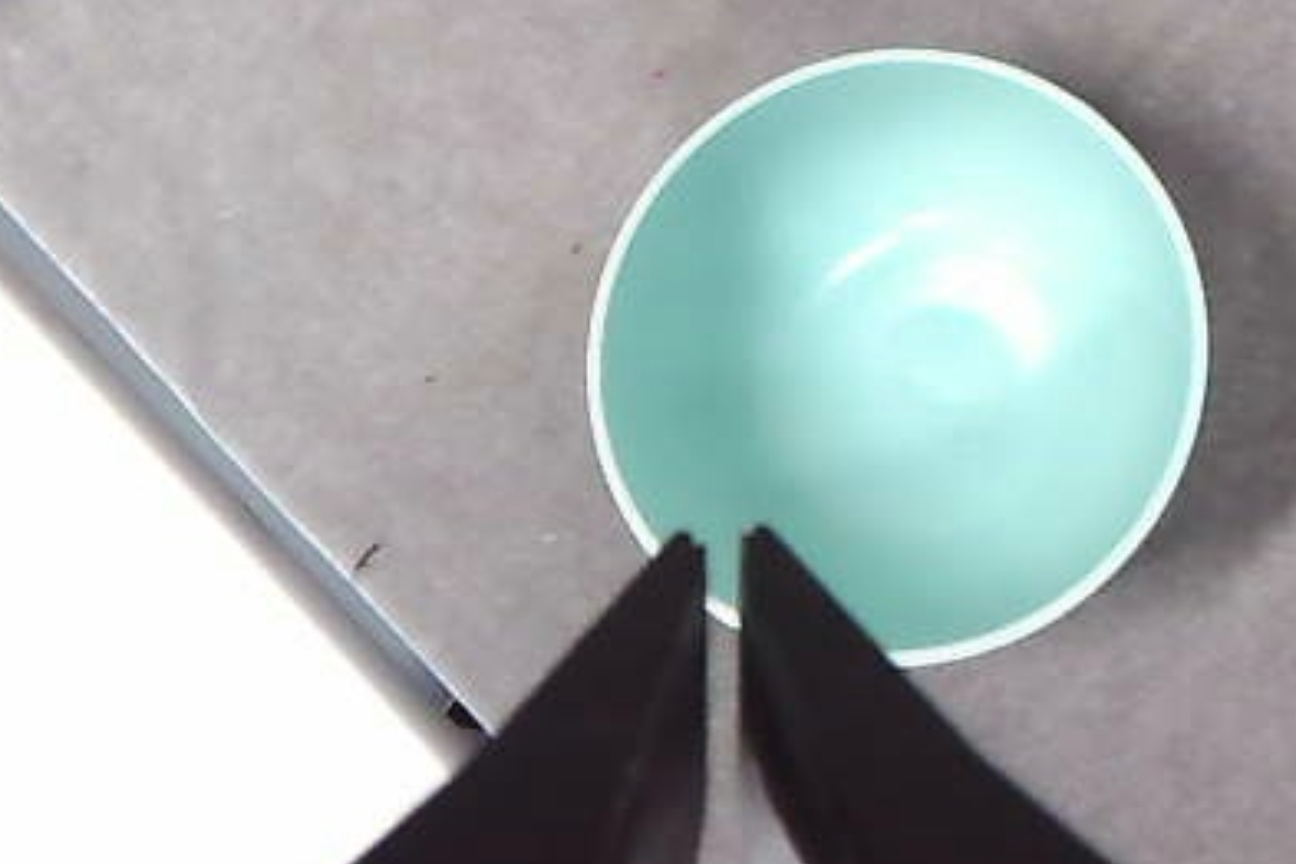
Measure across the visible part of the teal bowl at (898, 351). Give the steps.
Physical span ≈ 11.8 cm
Edge pixels: (600, 277), (1198, 427)
Apparent span = √((1198 − 600)² + (427 − 277)²) = 617 px
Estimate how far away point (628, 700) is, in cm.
9.2
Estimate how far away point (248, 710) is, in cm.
36.7
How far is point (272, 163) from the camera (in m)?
0.413
